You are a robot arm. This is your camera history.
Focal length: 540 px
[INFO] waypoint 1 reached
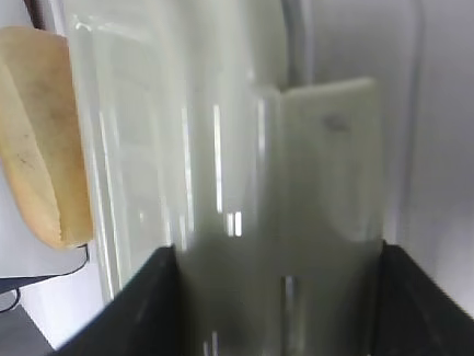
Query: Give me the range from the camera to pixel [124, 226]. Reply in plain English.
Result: 14.5 centimeters.
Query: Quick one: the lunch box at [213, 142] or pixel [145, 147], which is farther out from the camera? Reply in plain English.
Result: Pixel [145, 147].
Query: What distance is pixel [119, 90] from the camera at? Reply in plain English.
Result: The depth is 12.8 centimeters.
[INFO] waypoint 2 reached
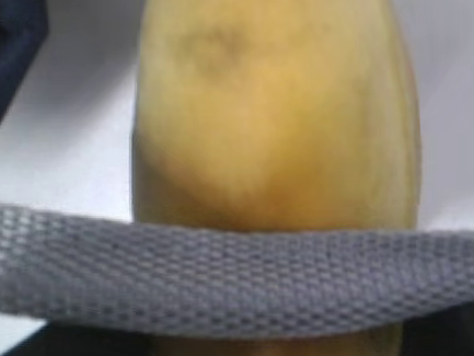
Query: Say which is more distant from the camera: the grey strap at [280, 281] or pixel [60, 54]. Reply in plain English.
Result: Pixel [60, 54] is the more distant one.
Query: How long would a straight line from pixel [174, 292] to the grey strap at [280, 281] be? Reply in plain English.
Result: Best guess: 1.7 centimeters.
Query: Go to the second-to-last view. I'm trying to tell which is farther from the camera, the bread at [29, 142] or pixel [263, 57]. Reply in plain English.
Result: The bread at [29, 142], by depth.
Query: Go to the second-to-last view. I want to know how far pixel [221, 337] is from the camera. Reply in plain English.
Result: Maybe 10.7 centimeters.
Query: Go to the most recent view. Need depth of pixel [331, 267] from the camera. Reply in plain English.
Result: Close to 8.8 centimeters.
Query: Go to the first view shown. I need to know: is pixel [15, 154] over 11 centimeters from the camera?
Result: Yes.
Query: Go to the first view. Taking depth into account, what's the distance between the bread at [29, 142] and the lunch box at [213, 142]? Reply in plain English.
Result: I get 18.6 centimeters.
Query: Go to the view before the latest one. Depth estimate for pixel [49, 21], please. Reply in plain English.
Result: Estimated at 37.2 centimeters.
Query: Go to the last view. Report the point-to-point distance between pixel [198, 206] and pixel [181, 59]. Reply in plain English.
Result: About 2.6 centimeters, straight-line.
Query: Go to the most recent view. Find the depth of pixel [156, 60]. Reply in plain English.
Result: Somewhere near 9.7 centimeters.
